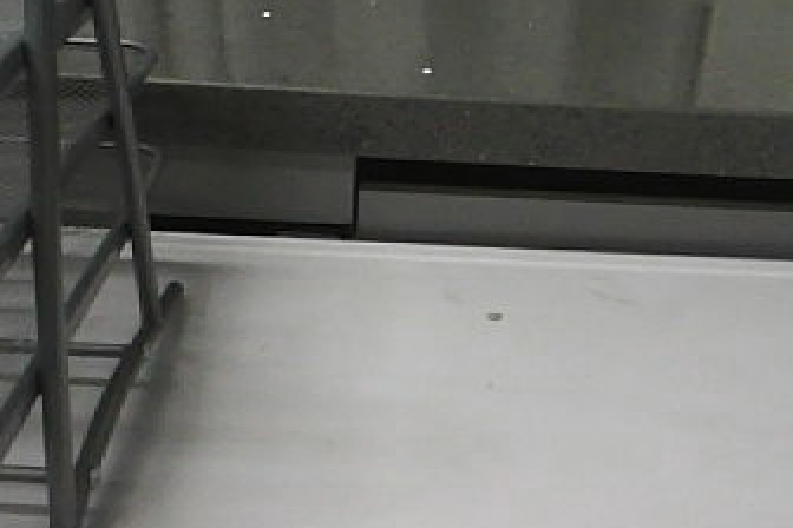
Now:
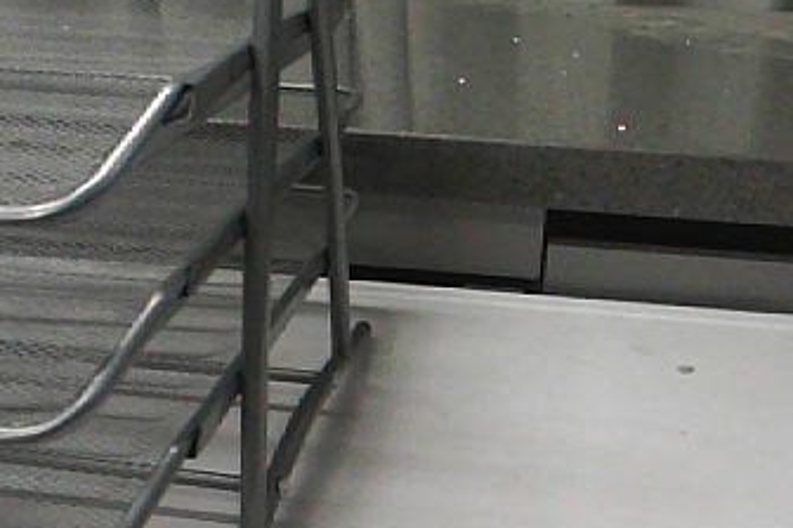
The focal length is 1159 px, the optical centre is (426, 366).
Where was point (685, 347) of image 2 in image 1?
[494, 293]
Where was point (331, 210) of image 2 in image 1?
[130, 186]
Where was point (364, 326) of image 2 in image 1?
[176, 287]
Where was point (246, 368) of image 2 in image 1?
[44, 369]
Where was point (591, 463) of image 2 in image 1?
[403, 422]
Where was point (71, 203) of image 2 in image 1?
out of view
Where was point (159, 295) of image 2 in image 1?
out of view
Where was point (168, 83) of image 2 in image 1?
out of view
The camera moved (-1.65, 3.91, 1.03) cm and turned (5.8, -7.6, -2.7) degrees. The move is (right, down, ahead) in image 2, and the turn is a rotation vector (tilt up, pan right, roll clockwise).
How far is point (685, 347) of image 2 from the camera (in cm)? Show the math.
Match in image 1: (494, 293)
Lens distortion: small
Without the rotation = (494, 293) rotated by (-5.8, 7.6, 2.7) degrees = (651, 417)
Parallax in y = 417 - 347 = 70 px
Pixels from centre = 417 - 366 = 51 px
Depth = (focal length × move down - pixels from centre × move ahead) / parallax = (1159 × 3.91 - 51 × 1.03) / 70 = (4531.69 - 52.53) / 70 = 4479.16 / 70 = 64.0 cm
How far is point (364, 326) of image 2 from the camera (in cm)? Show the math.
Match in image 1: (176, 287)
Lens distortion: small
Without the rotation = (176, 287) rotated by (-5.8, 7.6, 2.7) degrees = (335, 397)
Parallax in y = 397 - 326 = 71 px
Pixels from centre = 397 - 366 = 31 px
Depth = (focal length × move down - pixels from centre × move ahead) / parallax = (1159 × 3.91 - 31 × 1.03) / 71 = (4531.69 - 31.93) / 71 = 4499.76 / 71 = 63.4 cm
